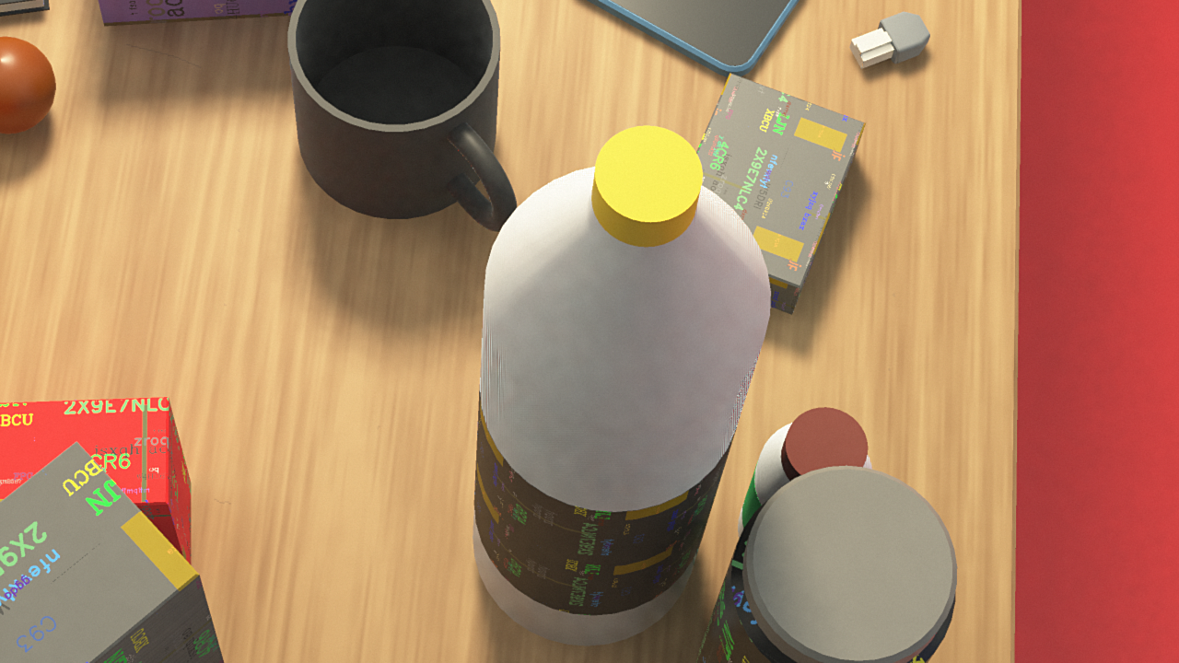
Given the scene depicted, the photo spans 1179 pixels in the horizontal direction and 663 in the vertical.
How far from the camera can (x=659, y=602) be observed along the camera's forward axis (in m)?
0.924

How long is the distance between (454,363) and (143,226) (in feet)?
0.463

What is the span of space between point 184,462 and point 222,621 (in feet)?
0.206

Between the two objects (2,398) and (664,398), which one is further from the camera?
(2,398)

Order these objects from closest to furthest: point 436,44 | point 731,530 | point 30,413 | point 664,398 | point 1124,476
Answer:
point 664,398 → point 30,413 → point 731,530 → point 436,44 → point 1124,476

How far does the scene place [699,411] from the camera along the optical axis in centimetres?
73.6

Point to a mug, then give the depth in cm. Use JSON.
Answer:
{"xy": [401, 86], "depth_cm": 103.3}

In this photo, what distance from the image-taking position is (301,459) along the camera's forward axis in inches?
38.09

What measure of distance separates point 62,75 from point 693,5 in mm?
269

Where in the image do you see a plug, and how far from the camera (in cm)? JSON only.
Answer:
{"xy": [892, 40], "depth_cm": 104.8}

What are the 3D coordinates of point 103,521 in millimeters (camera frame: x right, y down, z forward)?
(-157, 61, 788)

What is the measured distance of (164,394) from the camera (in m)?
0.975

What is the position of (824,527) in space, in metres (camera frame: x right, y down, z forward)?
(0.078, 0.065, 0.811)

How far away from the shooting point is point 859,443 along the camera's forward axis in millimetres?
883

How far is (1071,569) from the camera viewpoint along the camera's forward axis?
1.622 m

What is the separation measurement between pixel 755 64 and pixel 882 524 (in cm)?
30.0

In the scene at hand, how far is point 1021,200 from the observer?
1731 mm

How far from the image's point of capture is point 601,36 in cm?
105.3

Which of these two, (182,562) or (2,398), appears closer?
(182,562)
